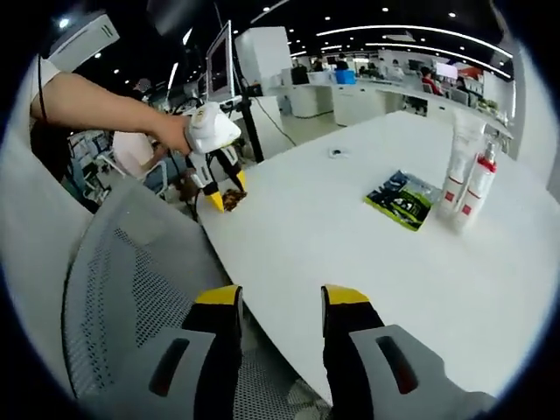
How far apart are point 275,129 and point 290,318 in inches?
82.22

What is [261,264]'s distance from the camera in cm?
25.5

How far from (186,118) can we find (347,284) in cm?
35.2

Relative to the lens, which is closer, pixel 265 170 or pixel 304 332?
pixel 304 332

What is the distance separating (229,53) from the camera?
0.34 m

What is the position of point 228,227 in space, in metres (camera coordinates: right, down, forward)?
(-0.096, 0.037, 0.327)

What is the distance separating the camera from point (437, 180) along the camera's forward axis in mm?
315

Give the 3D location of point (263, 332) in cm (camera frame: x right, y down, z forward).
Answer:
(-2.1, 15.0, 18.4)

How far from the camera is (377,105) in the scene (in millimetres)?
2128

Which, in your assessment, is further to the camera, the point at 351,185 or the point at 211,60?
the point at 211,60

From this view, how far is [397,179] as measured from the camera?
338 millimetres

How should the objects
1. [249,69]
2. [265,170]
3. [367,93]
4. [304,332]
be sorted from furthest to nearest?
[249,69] > [367,93] > [265,170] > [304,332]

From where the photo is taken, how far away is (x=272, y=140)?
6.794ft

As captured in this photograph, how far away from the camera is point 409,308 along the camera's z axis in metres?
0.16

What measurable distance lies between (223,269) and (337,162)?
0.35m

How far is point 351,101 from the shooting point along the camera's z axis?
241.1 cm

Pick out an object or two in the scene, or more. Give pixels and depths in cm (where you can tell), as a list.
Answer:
- red-and-white pump bottle (478,187)
- white tube (453,175)
- grey mesh chair (131,262)
- green-and-black sachet (398,199): 29.2 cm

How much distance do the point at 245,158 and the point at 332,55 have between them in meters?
4.88
